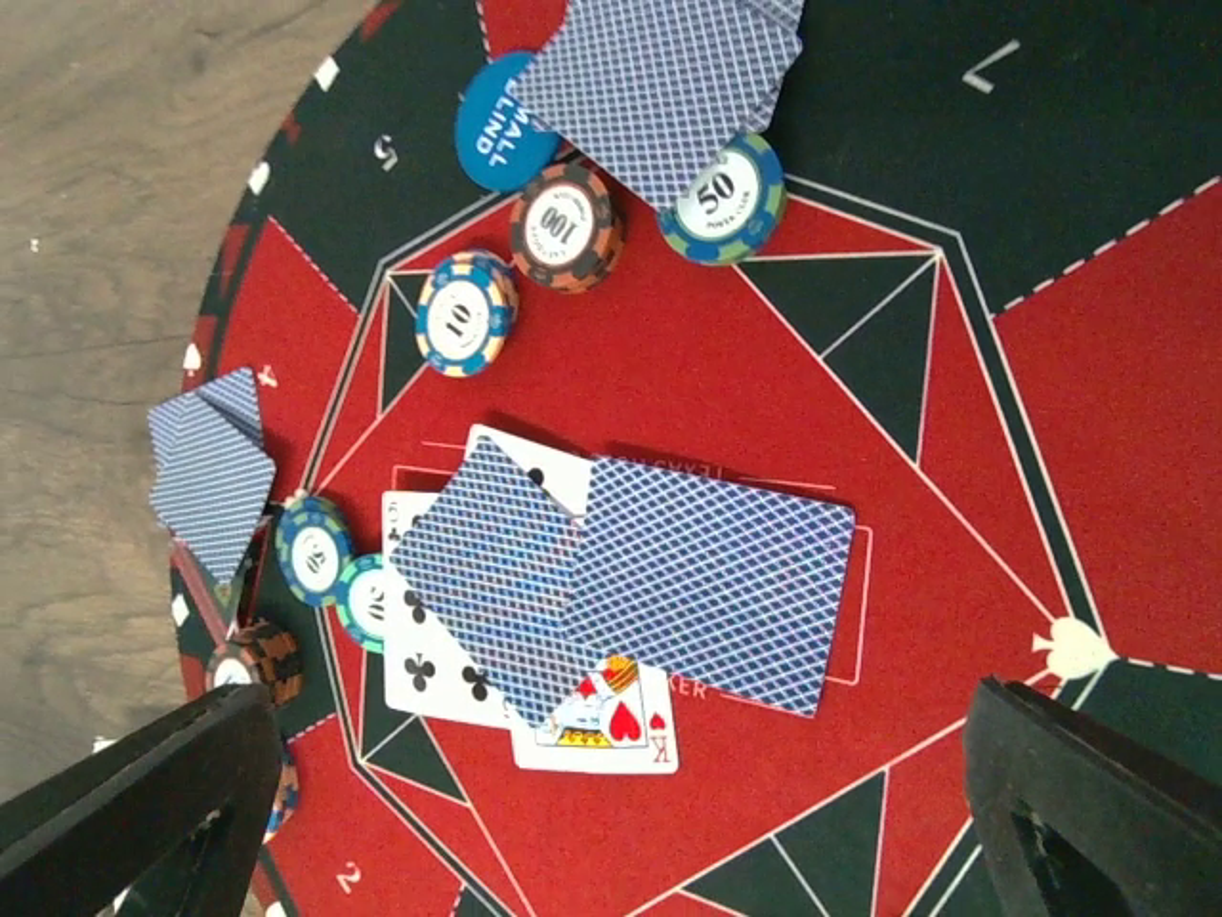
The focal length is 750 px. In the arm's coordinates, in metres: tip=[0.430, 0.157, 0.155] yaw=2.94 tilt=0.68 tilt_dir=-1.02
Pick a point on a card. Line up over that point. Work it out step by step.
Card: at (613, 726)
Going straight down, the gripper lands at: (844, 596)
Gap right in the picture: about -0.076 m
Gap up in the picture: about -0.049 m
Picture right, in the arm's axes = (cos(yaw), sin(yaw)) = (cos(2.94), sin(2.94)) = (-0.980, 0.200)
Picture up, in the arm's axes = (-sin(yaw), cos(yaw)) = (-0.200, -0.980)
Move = gap right * picture right + gap up * picture up = -0.076 * (-0.980, 0.200) + (-0.049) * (-0.200, -0.980) = (0.084, 0.033) m
New position = tip + move = (0.430, 0.157) + (0.084, 0.033) = (0.514, 0.190) m
Length of the move = sqrt(0.084^2 + 0.033^2) = 0.090 m
Lined up before moving (within 0.02 m)? 0.090 >= 0.02, so no
